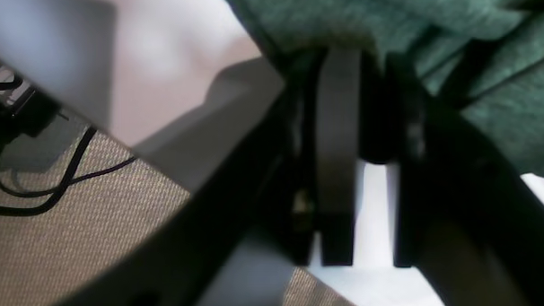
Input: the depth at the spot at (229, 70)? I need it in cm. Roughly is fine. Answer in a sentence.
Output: Its depth is about 12cm.
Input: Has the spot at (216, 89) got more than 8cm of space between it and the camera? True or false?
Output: True.
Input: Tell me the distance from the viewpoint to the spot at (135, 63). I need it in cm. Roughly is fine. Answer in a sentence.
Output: I'd say 12cm.
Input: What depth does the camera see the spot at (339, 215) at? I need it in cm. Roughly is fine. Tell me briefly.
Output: About 9cm from the camera.
